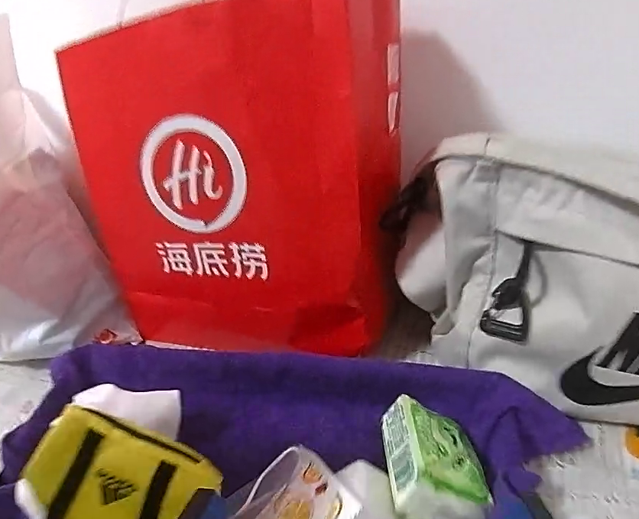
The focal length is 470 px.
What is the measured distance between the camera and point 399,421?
0.783 ft

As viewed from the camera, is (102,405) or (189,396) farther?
(189,396)

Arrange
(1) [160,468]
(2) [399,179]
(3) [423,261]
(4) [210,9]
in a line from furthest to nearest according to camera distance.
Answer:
(2) [399,179], (3) [423,261], (4) [210,9], (1) [160,468]

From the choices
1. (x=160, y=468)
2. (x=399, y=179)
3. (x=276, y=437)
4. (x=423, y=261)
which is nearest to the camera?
(x=160, y=468)

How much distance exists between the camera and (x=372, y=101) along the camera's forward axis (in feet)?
0.96

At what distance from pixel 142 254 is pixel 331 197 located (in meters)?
0.17

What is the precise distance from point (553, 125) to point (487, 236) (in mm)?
143

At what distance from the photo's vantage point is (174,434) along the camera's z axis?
28.2 cm

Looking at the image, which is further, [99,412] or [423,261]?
[423,261]

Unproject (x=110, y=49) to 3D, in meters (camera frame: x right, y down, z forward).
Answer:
(-0.146, -0.155, 0.286)

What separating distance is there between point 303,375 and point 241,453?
0.222 ft

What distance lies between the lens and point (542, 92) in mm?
337

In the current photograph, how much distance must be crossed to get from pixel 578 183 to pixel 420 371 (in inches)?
6.22

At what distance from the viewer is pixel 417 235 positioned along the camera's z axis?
339 millimetres

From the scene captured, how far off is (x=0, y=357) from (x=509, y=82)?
1.723 feet

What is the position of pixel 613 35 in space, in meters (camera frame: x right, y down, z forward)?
(0.221, -0.197, 0.295)

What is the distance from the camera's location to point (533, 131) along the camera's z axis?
353mm

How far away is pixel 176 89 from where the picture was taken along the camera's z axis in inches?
11.27

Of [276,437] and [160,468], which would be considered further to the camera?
[276,437]

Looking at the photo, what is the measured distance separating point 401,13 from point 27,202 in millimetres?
341

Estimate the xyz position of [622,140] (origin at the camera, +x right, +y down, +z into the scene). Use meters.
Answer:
(0.244, -0.115, 0.328)

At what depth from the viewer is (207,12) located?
0.845 feet

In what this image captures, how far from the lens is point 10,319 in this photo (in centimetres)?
36.1
